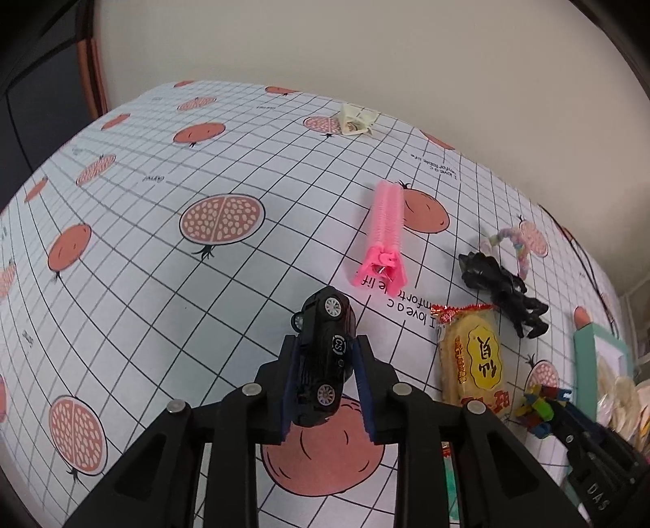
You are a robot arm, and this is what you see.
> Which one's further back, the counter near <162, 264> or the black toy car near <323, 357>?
the counter
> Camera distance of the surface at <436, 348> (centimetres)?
15.6 cm
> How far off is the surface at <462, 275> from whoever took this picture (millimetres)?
178 mm
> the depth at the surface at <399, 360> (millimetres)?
149 mm
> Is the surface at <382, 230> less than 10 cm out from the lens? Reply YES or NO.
NO
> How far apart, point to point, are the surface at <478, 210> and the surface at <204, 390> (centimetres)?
32.0 cm
